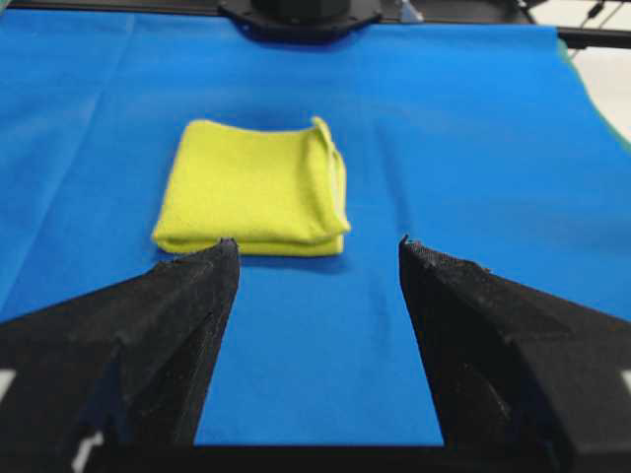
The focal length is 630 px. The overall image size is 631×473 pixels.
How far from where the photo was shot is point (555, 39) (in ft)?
2.517

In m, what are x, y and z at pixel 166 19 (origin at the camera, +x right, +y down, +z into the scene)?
(-0.172, -0.266, 0.781)

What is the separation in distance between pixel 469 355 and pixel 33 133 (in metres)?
0.559

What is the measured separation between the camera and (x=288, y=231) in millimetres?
462

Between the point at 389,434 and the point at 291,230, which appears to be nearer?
the point at 389,434

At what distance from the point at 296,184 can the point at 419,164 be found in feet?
0.433

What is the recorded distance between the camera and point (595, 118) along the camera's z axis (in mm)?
645

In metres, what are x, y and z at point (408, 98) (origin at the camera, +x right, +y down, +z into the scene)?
(0.110, -0.142, 0.660)

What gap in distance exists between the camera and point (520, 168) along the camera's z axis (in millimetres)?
572

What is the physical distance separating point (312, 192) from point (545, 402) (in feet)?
1.336

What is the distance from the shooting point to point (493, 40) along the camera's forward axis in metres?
0.765

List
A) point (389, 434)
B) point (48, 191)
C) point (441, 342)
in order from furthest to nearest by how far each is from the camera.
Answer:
1. point (48, 191)
2. point (389, 434)
3. point (441, 342)

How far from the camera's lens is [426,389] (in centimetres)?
38.8

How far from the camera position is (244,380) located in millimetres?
388

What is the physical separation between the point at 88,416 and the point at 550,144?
59.2 centimetres

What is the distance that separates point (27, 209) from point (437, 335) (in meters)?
0.442

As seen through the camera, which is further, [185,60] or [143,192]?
[185,60]

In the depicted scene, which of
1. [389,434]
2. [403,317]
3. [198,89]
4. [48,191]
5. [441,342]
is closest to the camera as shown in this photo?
[441,342]

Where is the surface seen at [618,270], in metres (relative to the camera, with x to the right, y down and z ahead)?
(0.239, 0.029, 0.475)

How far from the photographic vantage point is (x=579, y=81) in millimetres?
701

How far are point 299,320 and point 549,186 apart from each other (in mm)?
273

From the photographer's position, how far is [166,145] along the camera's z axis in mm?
576

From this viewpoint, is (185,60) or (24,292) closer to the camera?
(24,292)
